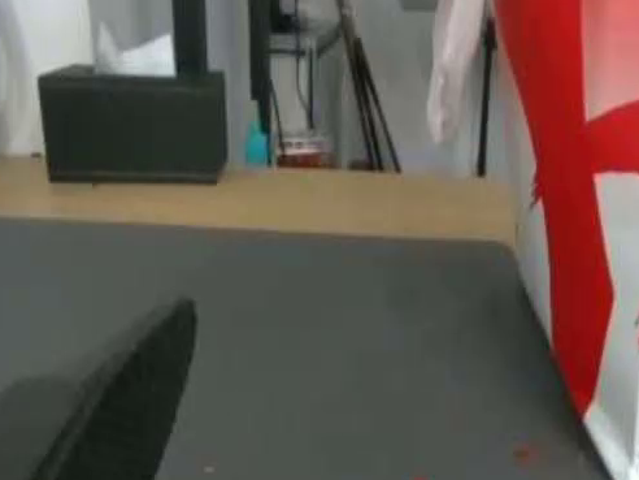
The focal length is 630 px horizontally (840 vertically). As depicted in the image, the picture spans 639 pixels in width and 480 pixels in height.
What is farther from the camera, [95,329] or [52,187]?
[52,187]

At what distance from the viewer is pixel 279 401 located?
39.6 cm

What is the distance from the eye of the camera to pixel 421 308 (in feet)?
1.695

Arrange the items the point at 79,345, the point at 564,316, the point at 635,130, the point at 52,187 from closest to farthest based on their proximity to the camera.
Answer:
the point at 635,130 → the point at 564,316 → the point at 79,345 → the point at 52,187

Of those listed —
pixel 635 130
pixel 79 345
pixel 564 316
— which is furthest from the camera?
pixel 79 345

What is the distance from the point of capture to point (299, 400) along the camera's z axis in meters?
0.399

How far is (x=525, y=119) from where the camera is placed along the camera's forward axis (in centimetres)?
36.3

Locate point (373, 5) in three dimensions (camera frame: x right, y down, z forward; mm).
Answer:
(266, -802, 2983)

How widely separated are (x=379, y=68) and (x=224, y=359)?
106.49 inches

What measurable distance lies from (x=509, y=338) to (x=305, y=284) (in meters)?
0.184

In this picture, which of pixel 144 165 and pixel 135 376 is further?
pixel 144 165

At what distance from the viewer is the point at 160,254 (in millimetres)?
621

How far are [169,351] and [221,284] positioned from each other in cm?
44.9

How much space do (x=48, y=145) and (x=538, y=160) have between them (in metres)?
0.652

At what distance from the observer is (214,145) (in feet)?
2.737

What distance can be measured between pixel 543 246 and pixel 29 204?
0.594 metres

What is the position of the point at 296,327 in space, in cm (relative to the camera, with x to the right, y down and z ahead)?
(-1.5, 5.0, 48.8)

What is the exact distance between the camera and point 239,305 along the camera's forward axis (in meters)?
0.522

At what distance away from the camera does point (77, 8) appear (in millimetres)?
912

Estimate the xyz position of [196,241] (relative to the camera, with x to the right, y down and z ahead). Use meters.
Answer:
(-0.117, 0.003, 0.651)

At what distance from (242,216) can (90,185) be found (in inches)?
8.52

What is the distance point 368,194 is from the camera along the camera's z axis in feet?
2.714

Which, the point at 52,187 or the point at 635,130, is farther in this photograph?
the point at 52,187
